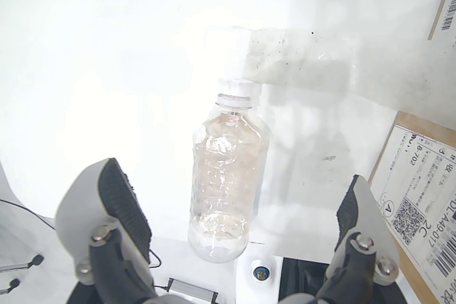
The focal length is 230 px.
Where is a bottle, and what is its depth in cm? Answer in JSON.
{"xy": [228, 143], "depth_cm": 18.8}
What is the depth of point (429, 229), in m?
0.149
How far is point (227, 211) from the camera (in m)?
0.215
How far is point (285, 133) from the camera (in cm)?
23.1
